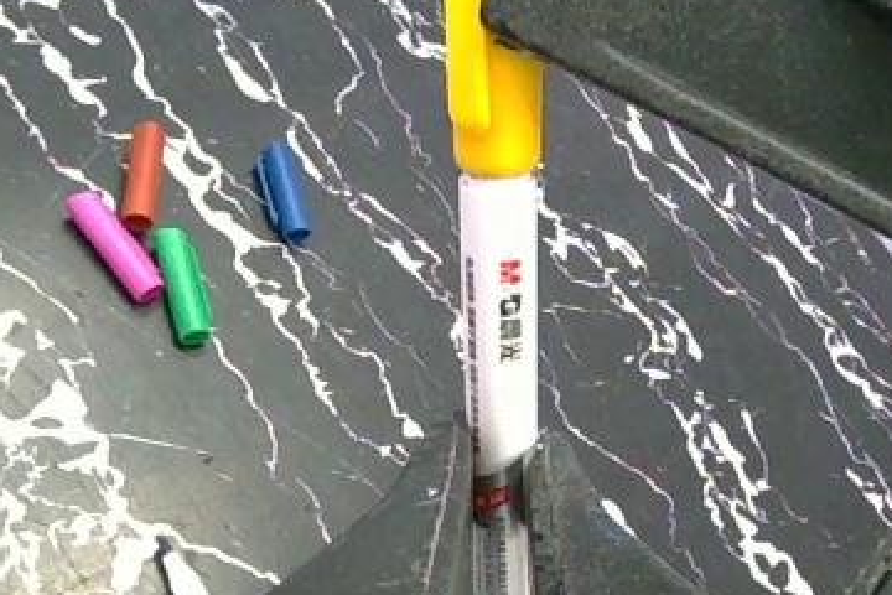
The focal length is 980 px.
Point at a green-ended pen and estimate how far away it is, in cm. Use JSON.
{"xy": [174, 251], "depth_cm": 33.9}
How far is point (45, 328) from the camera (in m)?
0.312
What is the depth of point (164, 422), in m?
0.318
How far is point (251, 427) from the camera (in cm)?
33.3
